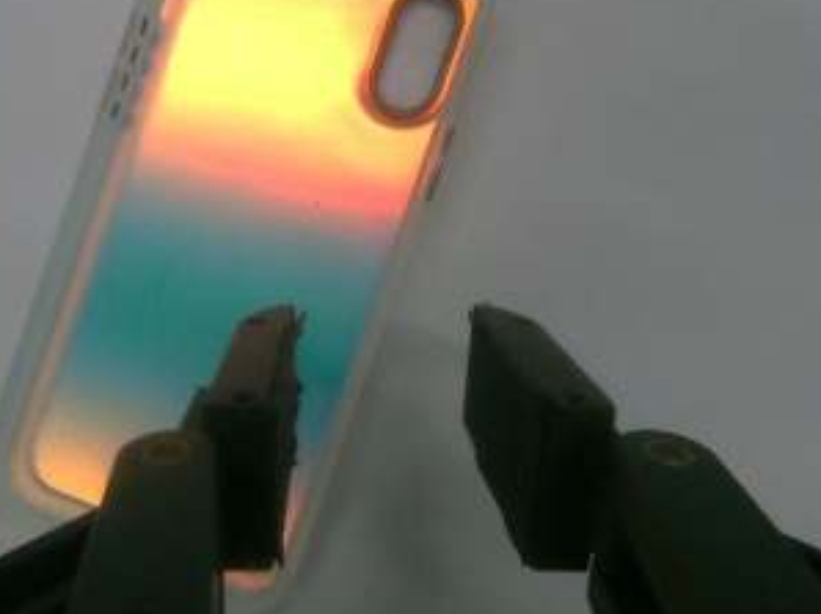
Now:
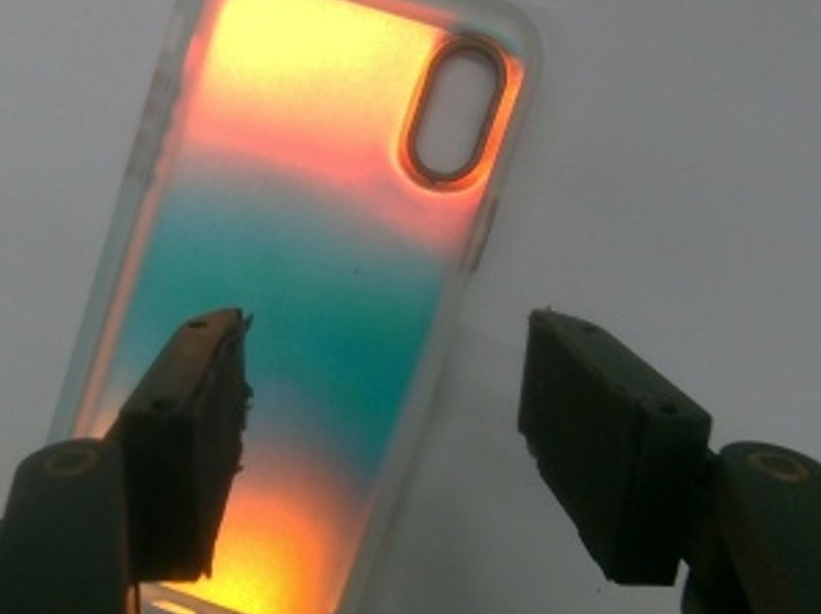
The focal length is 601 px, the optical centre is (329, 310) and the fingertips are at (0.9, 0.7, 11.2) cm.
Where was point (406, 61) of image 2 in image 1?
[369, 4]
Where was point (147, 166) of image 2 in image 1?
[123, 106]
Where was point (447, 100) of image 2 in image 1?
[408, 42]
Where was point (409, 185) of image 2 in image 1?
[369, 123]
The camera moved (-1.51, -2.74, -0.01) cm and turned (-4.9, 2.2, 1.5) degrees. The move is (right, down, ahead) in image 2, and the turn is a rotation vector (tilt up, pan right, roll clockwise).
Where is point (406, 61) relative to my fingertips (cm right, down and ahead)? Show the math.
Same point in image 1: (369, 4)
Lens distortion: small
With the camera's turn undone = (369, 4) rotated by (4.9, -2.2, -1.5) degrees = (338, -64)
Parallax in y = -64 - 61 = -125 px
Pixels from centre = -64 - 310 = -374 px
Depth = (focal length * move down - pixels from centre * move ahead) / parallax = (601 * (-2.74) - (-374) * (-0.01)) / (-125) = (-1646.74 - 3.74) / (-125) = -1650.48 / (-125) = 13.2 cm
Right of the camera = (x - centre x) * depth / focal length = (406 - 329) * 13.2 / 601 = 1.7 cm
Down from the camera = (y - centre y) * depth / focal length = (61 - 310) * 13.2 / 601 = -5.5 cm
Offset = (right, down, depth) - fingertips = (1.7, -5.5, 13.2) - (0.9, 0.7, 11.2) = (0.8, -6.2, 2.0) cm
Between the fingers? no
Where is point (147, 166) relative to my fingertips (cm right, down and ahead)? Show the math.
Same point in image 1: (123, 106)
Lens distortion: small
With the camera's turn undone = (123, 106) rotated by (4.9, -2.2, -1.5) degrees = (83, 49)
Parallax in y = 49 - 166 = -117 px
Pixels from centre = 49 - 310 = -261 px
Depth = (focal length * move down - pixels from centre * move ahead) / parallax = (601 * (-2.74) - (-261) * (-0.01)) / (-117) = (-1646.74 - 2.61) / (-117) = -1649.35 / (-117) = 14.1 cm
Right of the camera = (x - centre x) * depth / focal length = (147 - 329) * 14.1 / 601 = -4.3 cm
Down from the camera = (y - centre y) * depth / focal length = (166 - 310) * 14.1 / 601 = -3.4 cm
Offset = (right, down, depth) - fingertips = (-4.3, -3.4, 14.1) - (0.9, 0.7, 11.2) = (-5.2, -4.1, 2.9) cm
Between the fingers? no
